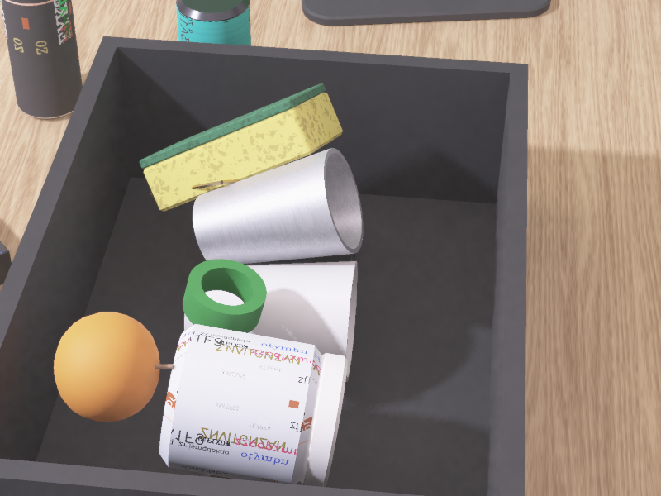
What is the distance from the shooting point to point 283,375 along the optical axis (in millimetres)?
803

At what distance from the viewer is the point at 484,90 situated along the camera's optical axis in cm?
101.9

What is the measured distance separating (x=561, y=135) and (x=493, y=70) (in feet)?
0.535

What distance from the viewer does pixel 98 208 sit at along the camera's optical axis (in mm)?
1011

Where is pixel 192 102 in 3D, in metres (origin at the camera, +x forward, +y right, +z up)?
(1.052, -0.099, 0.105)

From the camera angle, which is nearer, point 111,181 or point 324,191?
point 324,191

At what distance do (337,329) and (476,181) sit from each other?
0.226 metres

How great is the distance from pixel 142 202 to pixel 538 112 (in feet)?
1.079

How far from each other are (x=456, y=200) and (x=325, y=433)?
332 millimetres

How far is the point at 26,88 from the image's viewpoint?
3.748ft

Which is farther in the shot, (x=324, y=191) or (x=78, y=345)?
(x=324, y=191)

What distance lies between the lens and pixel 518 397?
780 mm

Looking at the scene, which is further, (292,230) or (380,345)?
(380,345)

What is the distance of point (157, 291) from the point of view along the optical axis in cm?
101.1

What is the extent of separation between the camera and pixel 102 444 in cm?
90.7

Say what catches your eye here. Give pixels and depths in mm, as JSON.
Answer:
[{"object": "cup", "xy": [283, 213], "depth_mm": 897}, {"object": "jar", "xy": [252, 407], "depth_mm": 795}]

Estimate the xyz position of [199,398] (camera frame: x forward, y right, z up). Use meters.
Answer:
(0.795, -0.071, -0.081)

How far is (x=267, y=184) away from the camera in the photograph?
2.978 feet
